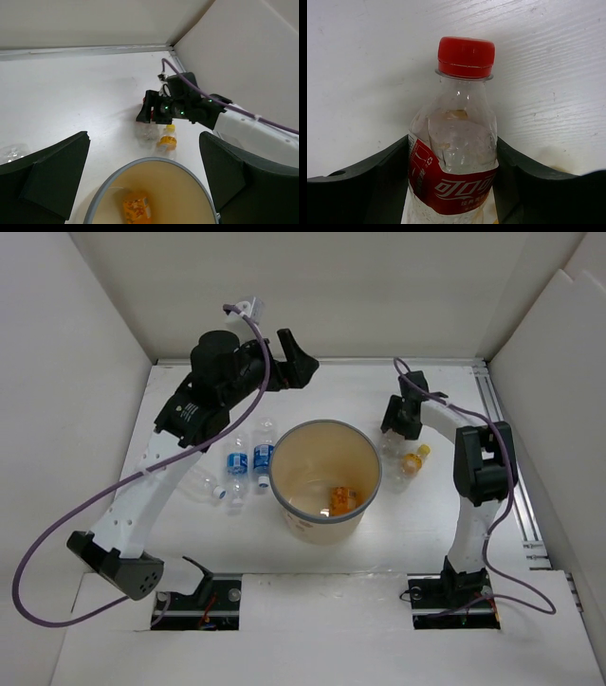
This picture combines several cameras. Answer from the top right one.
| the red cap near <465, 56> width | 0.020 m |
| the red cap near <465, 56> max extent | 0.031 m |
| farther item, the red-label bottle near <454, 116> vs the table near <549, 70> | the table |
